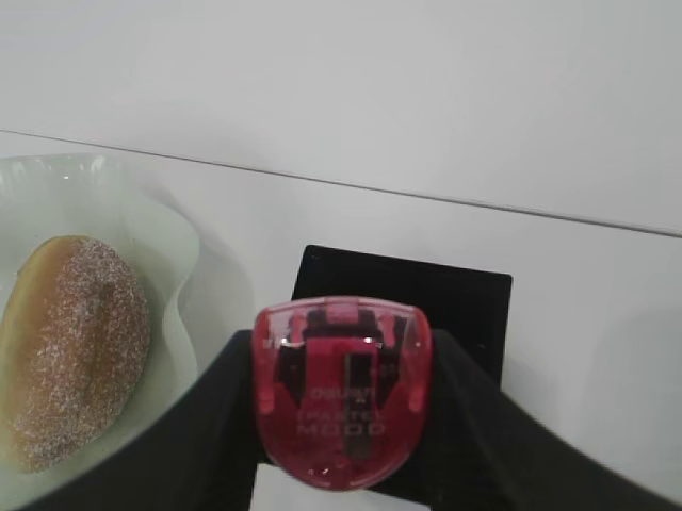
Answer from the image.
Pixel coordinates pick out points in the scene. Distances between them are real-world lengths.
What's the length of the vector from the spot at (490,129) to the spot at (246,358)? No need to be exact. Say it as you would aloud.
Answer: Twenty-four centimetres.
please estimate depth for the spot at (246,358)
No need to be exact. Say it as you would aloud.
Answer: Ten centimetres.
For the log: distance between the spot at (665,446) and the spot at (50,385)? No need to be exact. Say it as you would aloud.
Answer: Twenty-seven centimetres.
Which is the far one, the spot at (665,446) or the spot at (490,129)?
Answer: The spot at (490,129).
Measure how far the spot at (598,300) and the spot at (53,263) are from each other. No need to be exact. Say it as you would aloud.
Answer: Twenty-seven centimetres.
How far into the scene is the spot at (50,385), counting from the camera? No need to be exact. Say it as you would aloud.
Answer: Twenty-three centimetres.
